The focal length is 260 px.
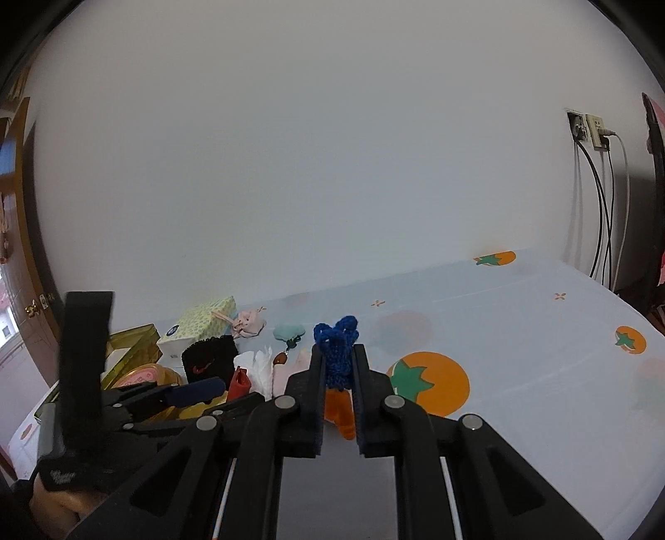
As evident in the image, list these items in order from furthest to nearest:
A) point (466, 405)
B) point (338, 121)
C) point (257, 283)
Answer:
point (257, 283), point (338, 121), point (466, 405)

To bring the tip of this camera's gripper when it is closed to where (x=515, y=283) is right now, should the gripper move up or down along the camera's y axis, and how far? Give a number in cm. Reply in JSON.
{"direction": "up", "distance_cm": 3.9}

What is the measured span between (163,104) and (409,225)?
54.7cm

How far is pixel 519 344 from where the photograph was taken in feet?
0.70

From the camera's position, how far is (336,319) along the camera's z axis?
367 mm

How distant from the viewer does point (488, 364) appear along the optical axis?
0.21 meters

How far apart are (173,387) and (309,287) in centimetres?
33.8

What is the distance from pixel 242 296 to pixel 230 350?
207 mm

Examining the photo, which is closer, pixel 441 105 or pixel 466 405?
pixel 466 405

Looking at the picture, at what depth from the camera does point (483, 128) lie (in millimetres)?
337

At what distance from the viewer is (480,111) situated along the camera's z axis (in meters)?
0.32

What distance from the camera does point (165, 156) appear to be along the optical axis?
38.2 centimetres

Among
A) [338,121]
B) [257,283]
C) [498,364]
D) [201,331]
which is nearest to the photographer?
[498,364]

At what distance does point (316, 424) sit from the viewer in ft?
0.23

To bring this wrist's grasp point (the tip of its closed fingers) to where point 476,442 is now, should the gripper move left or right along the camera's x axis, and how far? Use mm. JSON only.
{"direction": "right", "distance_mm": 39}

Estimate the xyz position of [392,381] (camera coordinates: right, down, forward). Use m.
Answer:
(0.057, 0.092, 0.228)

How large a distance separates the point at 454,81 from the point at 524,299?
382 mm

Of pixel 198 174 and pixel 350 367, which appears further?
pixel 198 174

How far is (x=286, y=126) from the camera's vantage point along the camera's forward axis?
0.36 meters

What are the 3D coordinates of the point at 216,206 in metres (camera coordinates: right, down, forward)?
(-0.219, -0.148, 0.427)

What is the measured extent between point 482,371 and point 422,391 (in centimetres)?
6.2

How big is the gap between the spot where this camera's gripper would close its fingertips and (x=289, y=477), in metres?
0.12

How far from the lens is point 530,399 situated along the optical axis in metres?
0.15

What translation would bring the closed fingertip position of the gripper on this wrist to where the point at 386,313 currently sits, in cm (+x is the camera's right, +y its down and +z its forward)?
(7.2, 0.2, 21.9)

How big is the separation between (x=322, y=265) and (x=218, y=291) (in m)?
0.23

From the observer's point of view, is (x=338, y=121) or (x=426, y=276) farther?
(x=426, y=276)

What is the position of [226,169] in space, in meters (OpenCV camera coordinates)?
(-0.191, -0.208, 0.397)
